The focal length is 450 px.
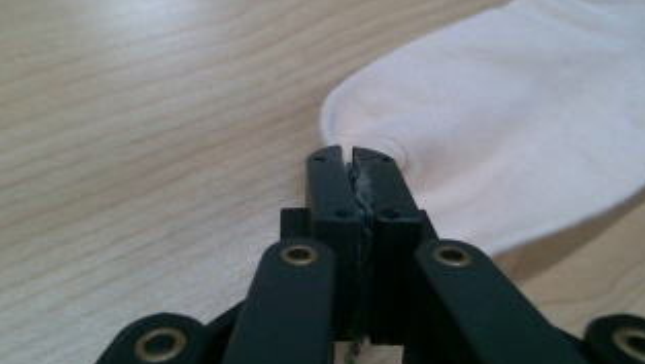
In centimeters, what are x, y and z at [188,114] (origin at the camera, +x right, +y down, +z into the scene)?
(-4.1, -2.1, 13.5)

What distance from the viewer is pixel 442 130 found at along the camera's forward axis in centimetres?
13.0

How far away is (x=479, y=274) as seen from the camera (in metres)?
0.07

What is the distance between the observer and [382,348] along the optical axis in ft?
0.32

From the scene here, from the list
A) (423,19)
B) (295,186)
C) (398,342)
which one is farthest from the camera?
(423,19)

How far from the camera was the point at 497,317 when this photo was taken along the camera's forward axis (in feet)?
0.20

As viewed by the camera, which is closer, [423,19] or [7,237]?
[7,237]

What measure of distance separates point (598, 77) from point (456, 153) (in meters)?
0.08

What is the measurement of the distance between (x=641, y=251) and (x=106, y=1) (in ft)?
0.64

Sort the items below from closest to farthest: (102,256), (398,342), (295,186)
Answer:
(398,342) < (102,256) < (295,186)

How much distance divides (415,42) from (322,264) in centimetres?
11.8

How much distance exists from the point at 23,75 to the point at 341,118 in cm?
9.8

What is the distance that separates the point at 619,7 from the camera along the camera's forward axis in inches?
7.46

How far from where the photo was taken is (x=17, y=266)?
0.10 metres

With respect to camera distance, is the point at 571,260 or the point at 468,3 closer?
the point at 571,260

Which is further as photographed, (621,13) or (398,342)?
(621,13)

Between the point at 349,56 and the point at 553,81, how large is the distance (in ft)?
0.24

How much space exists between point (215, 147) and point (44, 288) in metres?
0.06

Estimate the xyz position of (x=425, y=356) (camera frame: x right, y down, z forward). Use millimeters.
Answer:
(17, 29, 75)

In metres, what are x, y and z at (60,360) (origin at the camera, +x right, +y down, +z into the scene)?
(-0.057, 0.039, 0.095)

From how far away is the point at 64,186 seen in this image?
0.12 m

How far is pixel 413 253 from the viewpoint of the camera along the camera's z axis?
0.07 metres

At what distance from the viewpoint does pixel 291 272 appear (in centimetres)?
6.9
